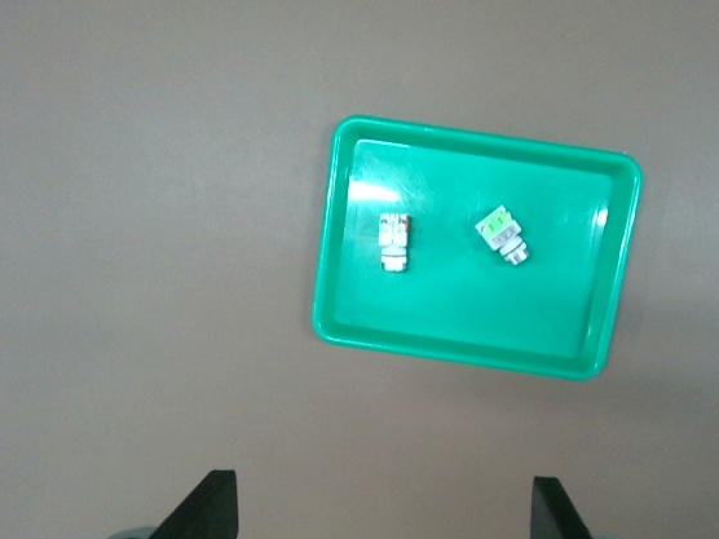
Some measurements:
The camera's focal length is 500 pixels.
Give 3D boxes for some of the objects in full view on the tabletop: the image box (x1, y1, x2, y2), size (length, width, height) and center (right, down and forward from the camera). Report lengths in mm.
green plastic tray: [313, 116, 641, 380], [335, 251, 23], [127, -20, 560] mm

